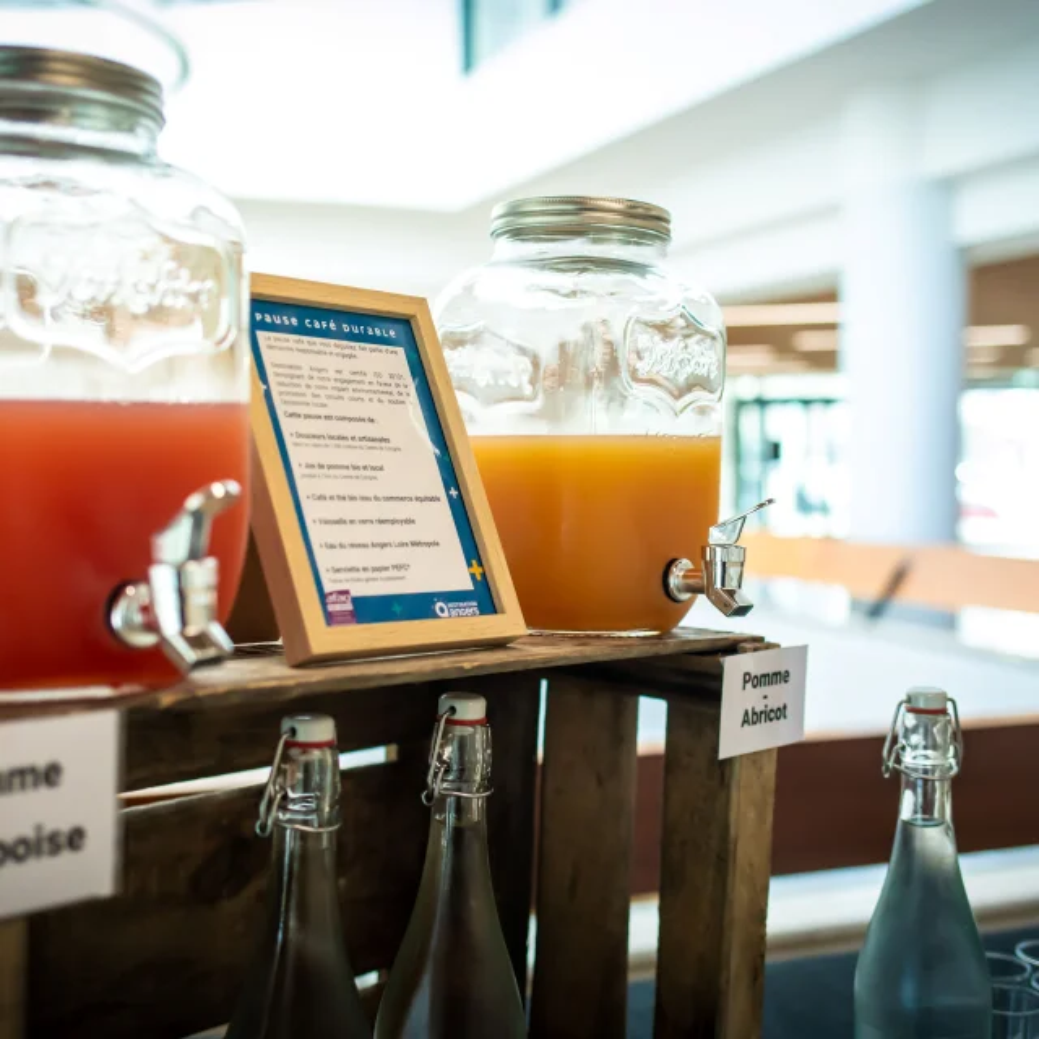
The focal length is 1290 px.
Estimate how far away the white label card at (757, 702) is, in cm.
86.5
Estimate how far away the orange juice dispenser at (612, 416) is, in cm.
85.0
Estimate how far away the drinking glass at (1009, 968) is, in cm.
100.8
